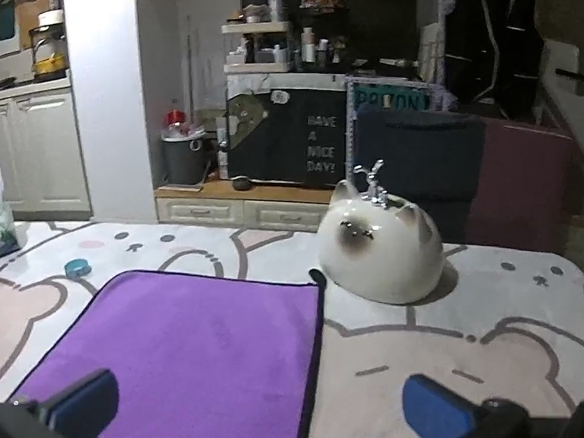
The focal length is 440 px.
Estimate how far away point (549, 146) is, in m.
1.586
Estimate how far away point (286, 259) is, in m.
0.633
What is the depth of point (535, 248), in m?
1.862
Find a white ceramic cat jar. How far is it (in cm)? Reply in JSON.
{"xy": [379, 245], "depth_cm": 50.6}
